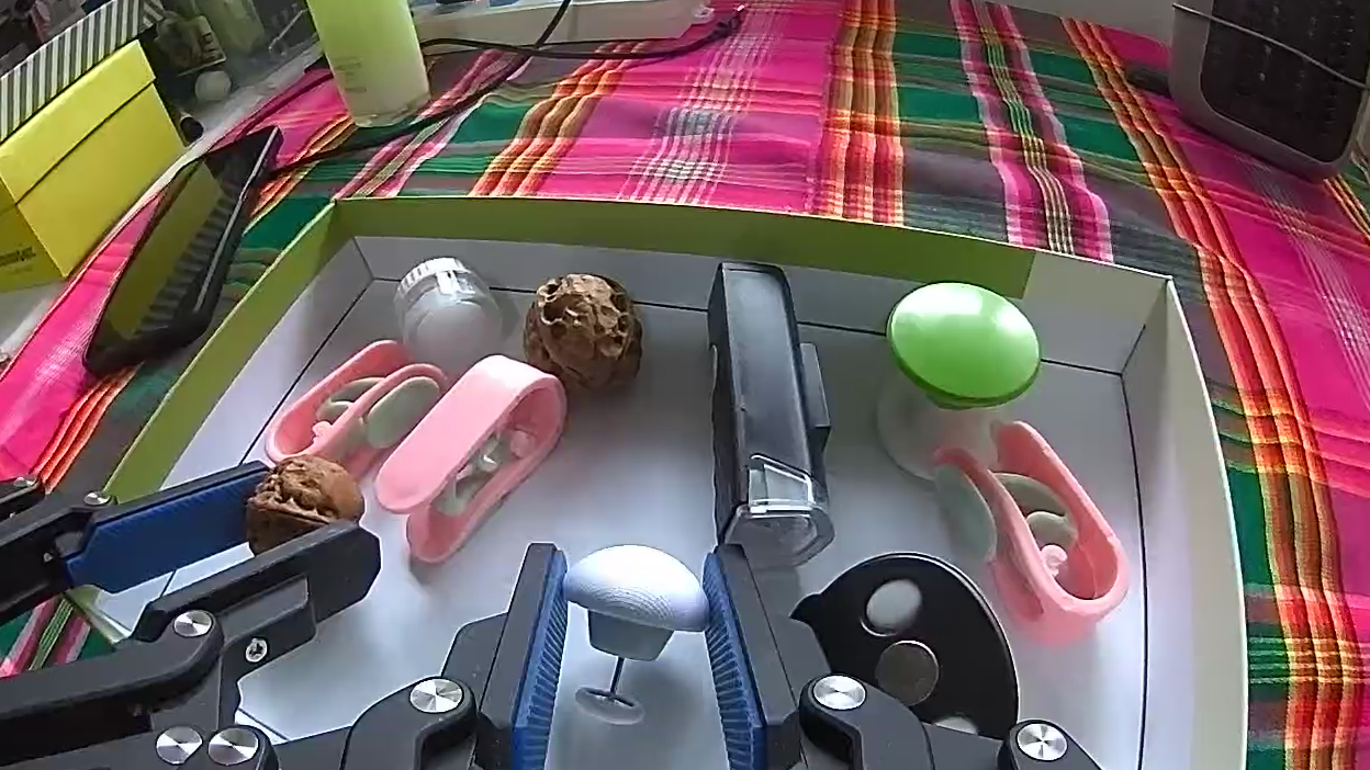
Tell me if the walnut at pixel [580, 331] would slide into a 12 mm opening without touching the sides. Yes or no?
=> No
Give me the depth of the walnut at pixel [580, 331]. No need to be exact. Reply in plain English.
=> About 153 mm from the camera.
